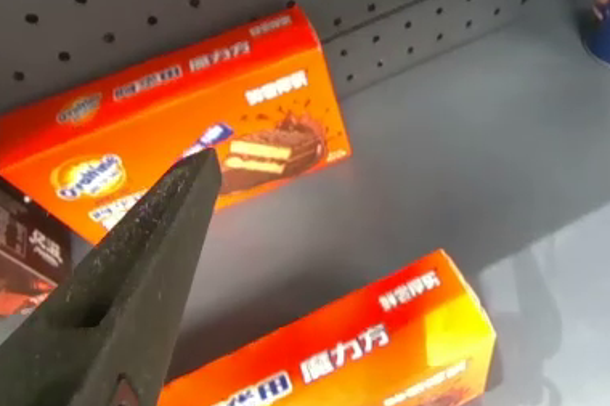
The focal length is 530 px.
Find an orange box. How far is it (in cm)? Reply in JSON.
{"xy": [233, 95], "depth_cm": 27.8}
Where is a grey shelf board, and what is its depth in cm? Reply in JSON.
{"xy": [498, 135], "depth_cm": 35.6}
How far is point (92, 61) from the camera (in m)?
0.282
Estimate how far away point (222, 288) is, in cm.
31.7
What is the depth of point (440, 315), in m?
0.189
